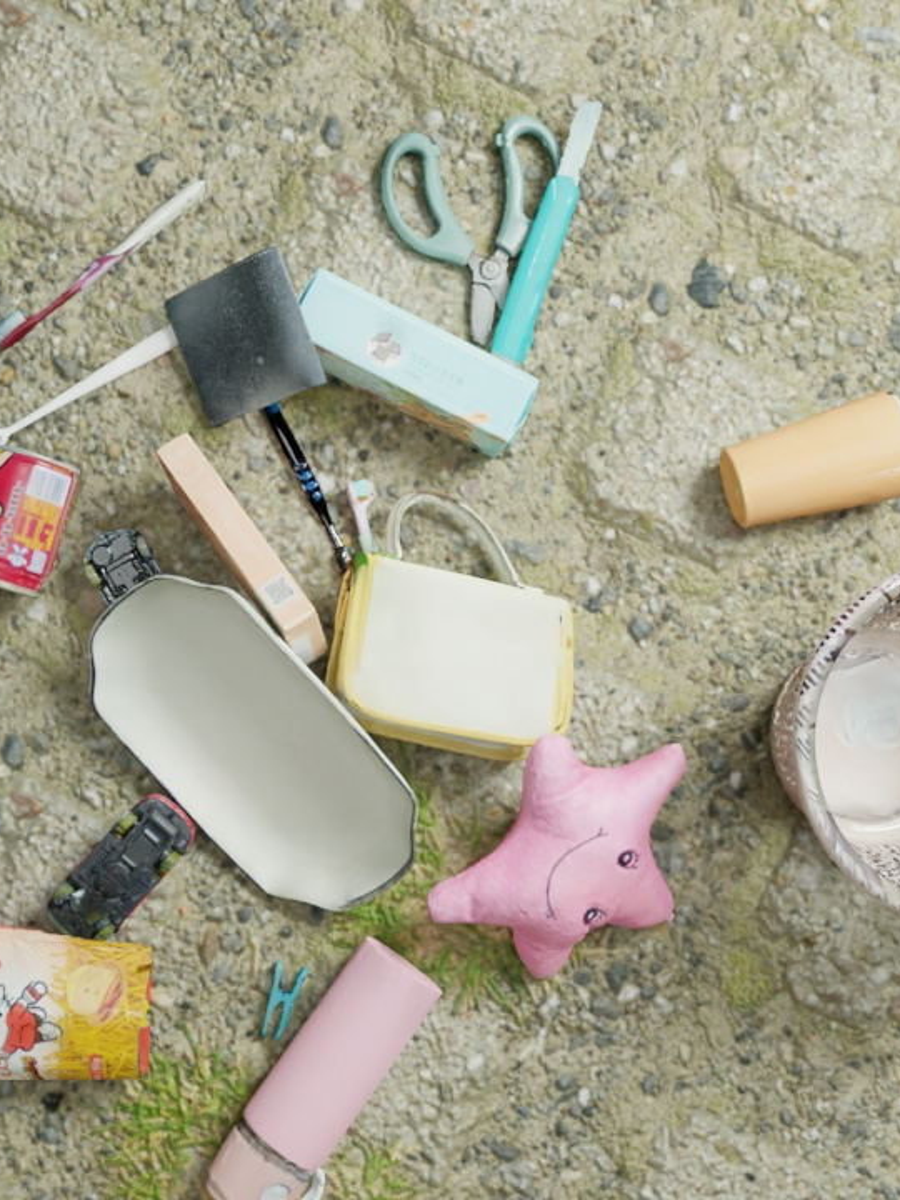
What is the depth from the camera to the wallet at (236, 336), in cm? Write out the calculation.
Edges: (224, 268), (277, 403)
Real span across the view: about 9.9 cm
Span in pixels = sqrt((277 - 224)^2 + (403 - 268)^2) = 145 px
Focal length: about 1530 px
Depth = focal length * real span / span in pixels = 1530 * 9.9 / 145 = 104.5 cm
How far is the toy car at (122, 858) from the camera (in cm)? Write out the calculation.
Edges: (177, 805), (66, 934)
Real span across the view: about 11.7 cm
Span in pixels = sqrt((177 - 66)^2 + (934 - 805)^2) = 170 px
Depth = focal length * real span / span in pixels = 1530 * 11.7 / 170 = 105.3 cm
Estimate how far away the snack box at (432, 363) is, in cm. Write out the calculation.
Edges: (299, 307), (525, 420)
Real span across the view: about 17.6 cm
Span in pixels = sqrt((525 - 299)^2 + (420 - 307)^2) = 253 px
Depth = focal length * real span / span in pixels = 1530 * 17.6 / 253 = 106.4 cm
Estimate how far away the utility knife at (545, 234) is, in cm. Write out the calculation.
Edges: (591, 101), (505, 359)
Real span across the view: about 19.4 cm
Span in pixels = sqrt((591 - 505)^2 + (359 - 101)^2) = 272 px
Depth = focal length * real span / span in pixels = 1530 * 19.4 / 272 = 109.1 cm
